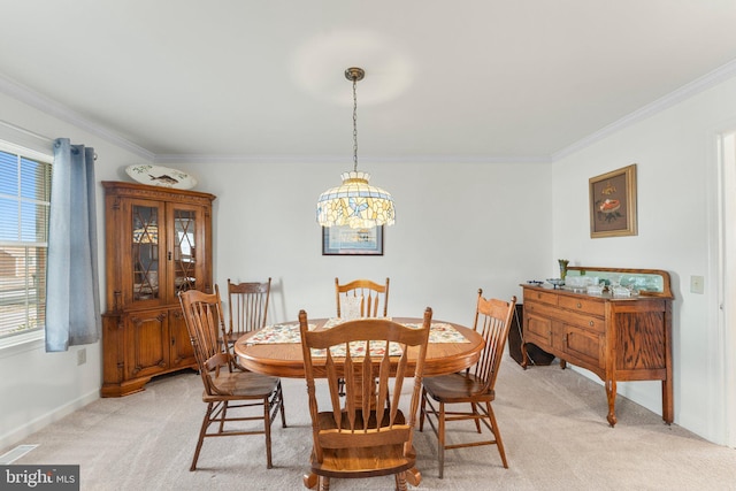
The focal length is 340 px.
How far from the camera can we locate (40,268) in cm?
257

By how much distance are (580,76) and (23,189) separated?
392cm

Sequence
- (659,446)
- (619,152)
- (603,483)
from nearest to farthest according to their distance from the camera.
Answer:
1. (603,483)
2. (659,446)
3. (619,152)

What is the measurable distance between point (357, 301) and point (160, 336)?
2152 millimetres

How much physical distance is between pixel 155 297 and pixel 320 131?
2242 millimetres

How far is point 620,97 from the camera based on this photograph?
8.21 ft

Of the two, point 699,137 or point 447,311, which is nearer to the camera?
point 699,137

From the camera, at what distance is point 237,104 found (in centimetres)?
258

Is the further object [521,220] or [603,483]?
[521,220]

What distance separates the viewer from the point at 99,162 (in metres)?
3.05

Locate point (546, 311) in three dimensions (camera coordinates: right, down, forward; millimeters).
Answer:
(1663, 610, 3164)

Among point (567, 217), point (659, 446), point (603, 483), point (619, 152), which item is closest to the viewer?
point (603, 483)

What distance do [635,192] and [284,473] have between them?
3361 mm

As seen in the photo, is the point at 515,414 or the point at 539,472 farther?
the point at 515,414

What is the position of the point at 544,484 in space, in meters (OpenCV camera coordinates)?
(0.95, 1.29, 1.83)

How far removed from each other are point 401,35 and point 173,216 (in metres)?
2.81

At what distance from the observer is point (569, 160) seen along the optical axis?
12.3ft

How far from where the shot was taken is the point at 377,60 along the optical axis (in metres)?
1.98

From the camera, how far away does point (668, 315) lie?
2.49m

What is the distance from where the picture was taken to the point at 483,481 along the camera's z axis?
1862 mm

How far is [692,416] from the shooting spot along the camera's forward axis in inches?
93.0

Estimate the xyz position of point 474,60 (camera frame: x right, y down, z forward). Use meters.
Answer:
(0.62, -1.08, 1.99)

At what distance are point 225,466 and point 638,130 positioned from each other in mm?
3920
